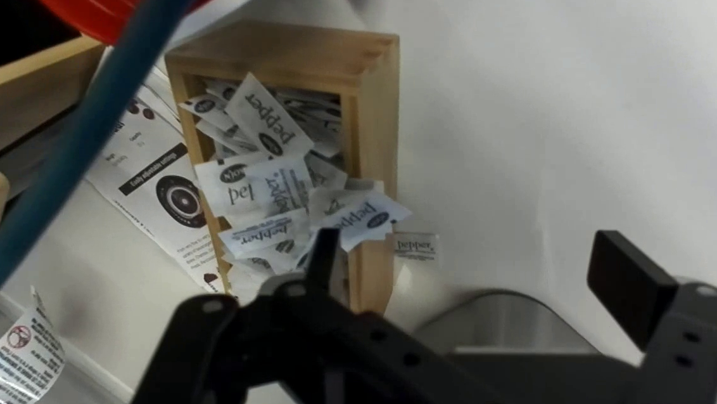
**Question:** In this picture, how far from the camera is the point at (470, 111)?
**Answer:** 233 mm

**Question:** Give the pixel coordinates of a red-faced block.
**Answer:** not in frame

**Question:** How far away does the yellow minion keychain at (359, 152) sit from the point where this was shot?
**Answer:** not in view

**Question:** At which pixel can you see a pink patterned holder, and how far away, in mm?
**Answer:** not in this picture

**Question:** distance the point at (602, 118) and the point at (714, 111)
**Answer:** 44 mm

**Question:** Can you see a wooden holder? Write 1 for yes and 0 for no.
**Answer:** 1

